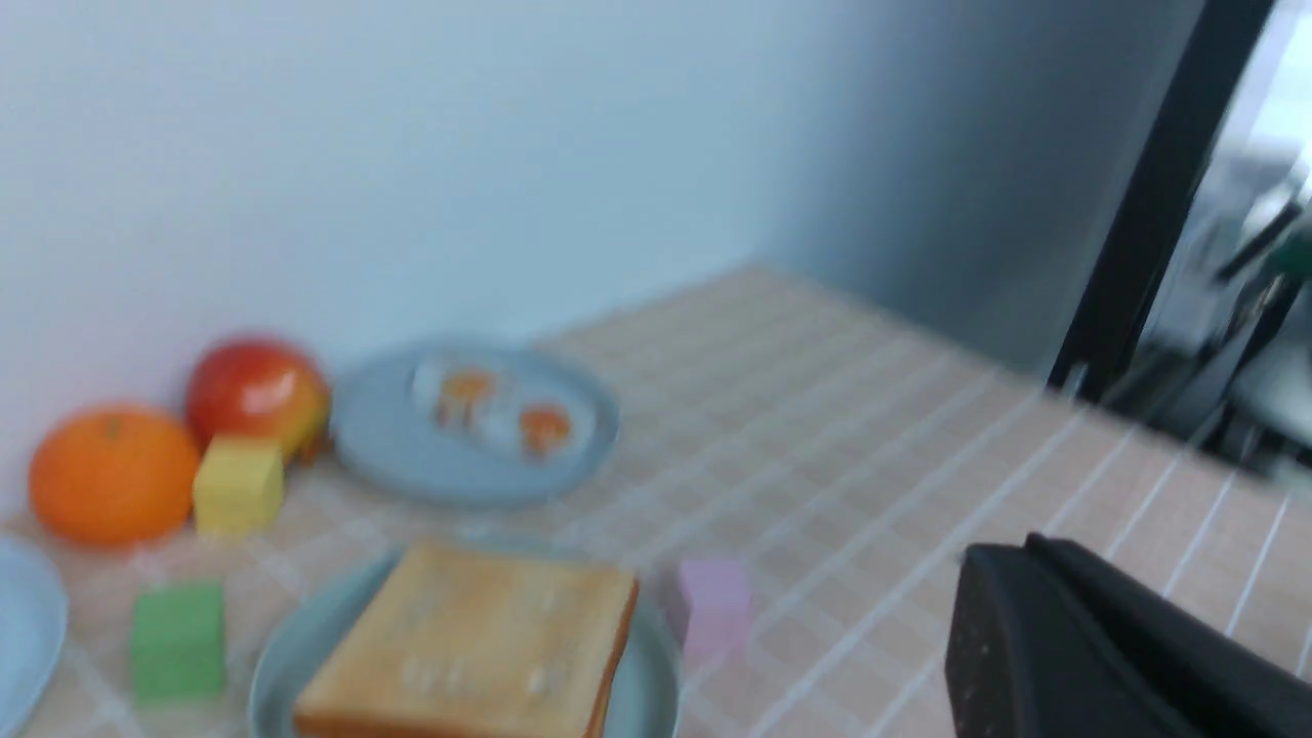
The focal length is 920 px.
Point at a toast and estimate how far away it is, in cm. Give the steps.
Position in the image: (476, 657)
Opposite edges: (343, 639), (626, 639)
Apparent size = 626 - 343 = 283 px
Physical size ≈ 12.9 cm
Depth = focal length · physical size / apparent size = 920 · 12.9 / 283 = 41.9 cm
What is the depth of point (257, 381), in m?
0.542
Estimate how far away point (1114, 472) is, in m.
0.779
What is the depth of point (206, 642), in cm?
41.3
